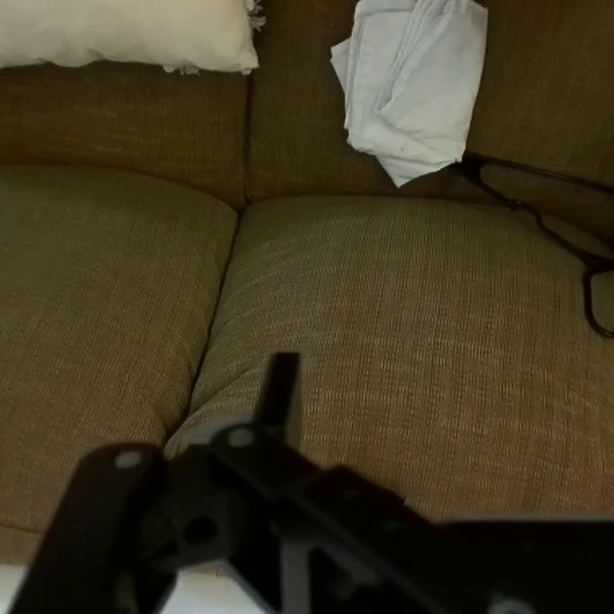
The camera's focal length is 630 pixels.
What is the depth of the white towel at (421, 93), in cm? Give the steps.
True size: about 15.6 cm
Edge pixels: (344, 93), (477, 93)
Size in the image = 477 - 344 = 133 px
Depth = focal length * true size / size in the image = 630 * 15.6 / 133 = 73.9 cm
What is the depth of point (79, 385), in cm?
63.6
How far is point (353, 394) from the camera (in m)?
0.61
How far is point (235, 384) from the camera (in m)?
0.66
